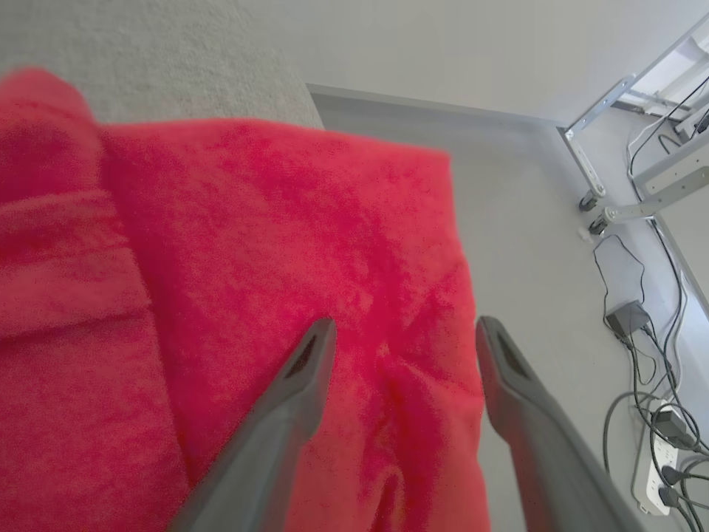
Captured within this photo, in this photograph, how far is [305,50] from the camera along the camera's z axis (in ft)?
1.67

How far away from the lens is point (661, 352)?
0.72 metres

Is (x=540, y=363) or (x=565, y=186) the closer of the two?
(x=540, y=363)

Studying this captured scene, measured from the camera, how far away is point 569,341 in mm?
646

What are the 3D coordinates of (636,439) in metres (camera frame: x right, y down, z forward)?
(0.518, 0.321, 0.604)

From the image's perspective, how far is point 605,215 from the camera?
0.79 metres

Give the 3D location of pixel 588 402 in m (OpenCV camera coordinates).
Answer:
(0.416, 0.245, 0.601)

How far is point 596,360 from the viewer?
0.65m

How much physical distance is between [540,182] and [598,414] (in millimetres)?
516

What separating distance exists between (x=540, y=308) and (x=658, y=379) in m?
0.32

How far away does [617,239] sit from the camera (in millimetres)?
837

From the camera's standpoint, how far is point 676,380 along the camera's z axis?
0.70m

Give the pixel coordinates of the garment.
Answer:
[256, 236]

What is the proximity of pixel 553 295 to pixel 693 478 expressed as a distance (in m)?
0.43

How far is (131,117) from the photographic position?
7.82 inches

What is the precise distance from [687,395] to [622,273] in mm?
294
